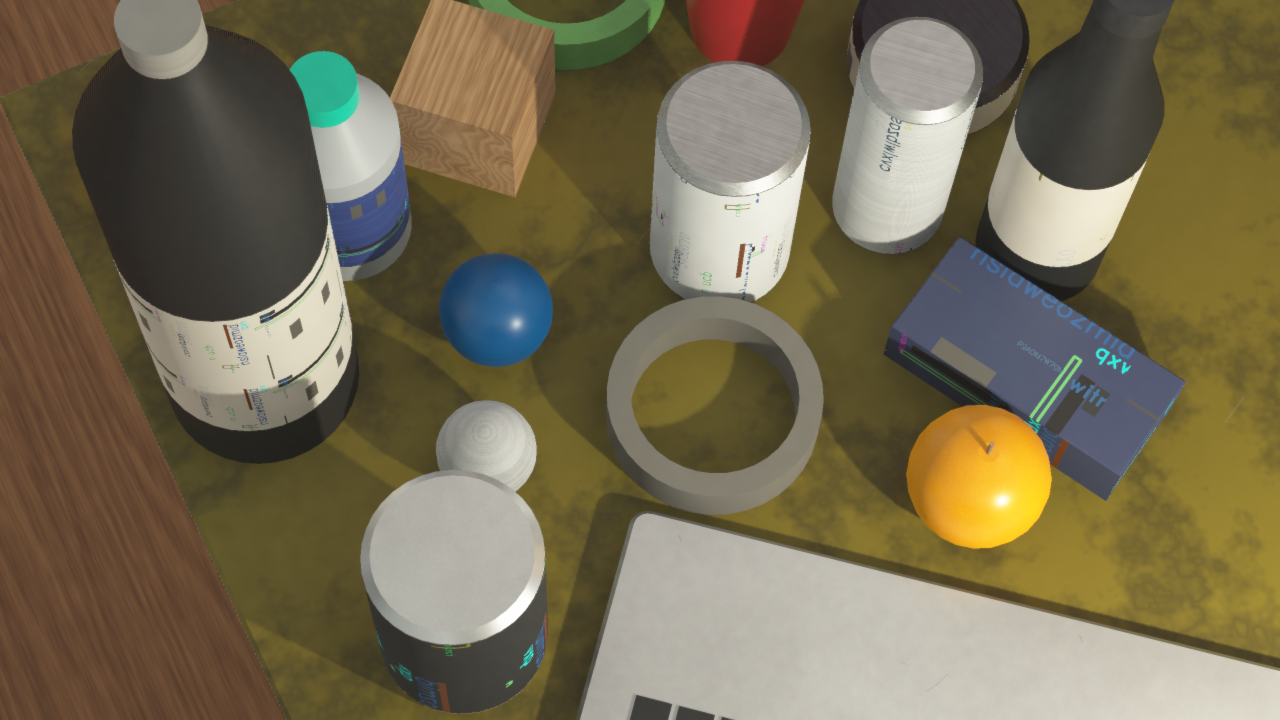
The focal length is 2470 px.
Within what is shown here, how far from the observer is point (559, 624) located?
109.1cm

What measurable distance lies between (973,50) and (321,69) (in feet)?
0.915

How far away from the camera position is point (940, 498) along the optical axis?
1069 mm

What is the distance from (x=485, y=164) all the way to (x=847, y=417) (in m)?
0.206

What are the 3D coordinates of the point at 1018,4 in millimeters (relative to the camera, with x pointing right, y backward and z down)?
(182, -1187, -171)

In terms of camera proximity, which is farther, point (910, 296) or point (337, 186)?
point (910, 296)

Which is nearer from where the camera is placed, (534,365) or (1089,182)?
(1089,182)

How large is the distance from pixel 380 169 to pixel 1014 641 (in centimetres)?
34.5

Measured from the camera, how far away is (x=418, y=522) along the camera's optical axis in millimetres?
992

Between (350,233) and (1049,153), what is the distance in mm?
313

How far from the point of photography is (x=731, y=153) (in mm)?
1049

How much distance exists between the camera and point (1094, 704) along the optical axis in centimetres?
106.9

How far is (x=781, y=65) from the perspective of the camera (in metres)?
1.208

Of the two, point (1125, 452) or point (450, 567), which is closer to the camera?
point (450, 567)

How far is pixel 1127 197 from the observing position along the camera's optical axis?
1.082 metres

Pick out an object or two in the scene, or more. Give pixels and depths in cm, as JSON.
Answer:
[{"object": "box", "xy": [1033, 365], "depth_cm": 111.0}, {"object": "block", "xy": [475, 95], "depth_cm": 112.9}]

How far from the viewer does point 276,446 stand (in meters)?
1.102

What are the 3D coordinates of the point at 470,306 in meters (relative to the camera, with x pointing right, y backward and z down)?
(-0.075, -1.099, -0.024)
